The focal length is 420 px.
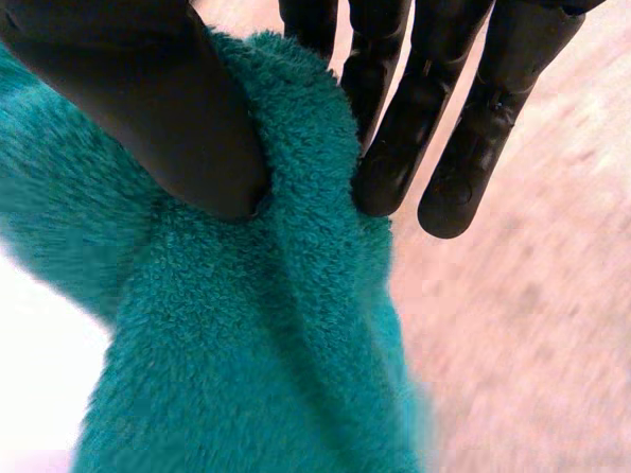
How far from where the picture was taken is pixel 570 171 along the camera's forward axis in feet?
1.594

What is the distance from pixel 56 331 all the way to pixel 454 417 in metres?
0.568

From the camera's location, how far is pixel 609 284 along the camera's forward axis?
0.449 meters

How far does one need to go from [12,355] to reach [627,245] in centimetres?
74.8

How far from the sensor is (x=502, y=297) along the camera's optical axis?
1.609 feet

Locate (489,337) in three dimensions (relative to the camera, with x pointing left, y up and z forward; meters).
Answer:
(-0.203, -0.118, 0.488)

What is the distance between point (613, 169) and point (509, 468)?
0.352m

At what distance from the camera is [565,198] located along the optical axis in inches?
19.00

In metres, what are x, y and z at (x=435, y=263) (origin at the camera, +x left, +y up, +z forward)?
(-0.152, -0.034, 0.531)

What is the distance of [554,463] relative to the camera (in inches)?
17.27

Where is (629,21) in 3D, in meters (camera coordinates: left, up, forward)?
(-0.376, 0.258, 0.489)

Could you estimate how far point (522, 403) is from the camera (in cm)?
46.1

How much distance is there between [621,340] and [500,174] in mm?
224

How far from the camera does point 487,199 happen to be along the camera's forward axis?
51.9cm

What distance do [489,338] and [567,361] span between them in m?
0.081

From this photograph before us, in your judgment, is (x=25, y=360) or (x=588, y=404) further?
(x=25, y=360)

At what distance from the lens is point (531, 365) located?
0.465 m

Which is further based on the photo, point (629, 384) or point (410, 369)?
point (410, 369)

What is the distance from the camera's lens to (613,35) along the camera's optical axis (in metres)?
0.493

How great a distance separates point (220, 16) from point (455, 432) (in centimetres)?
79.2

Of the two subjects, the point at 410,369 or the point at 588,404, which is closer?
the point at 588,404
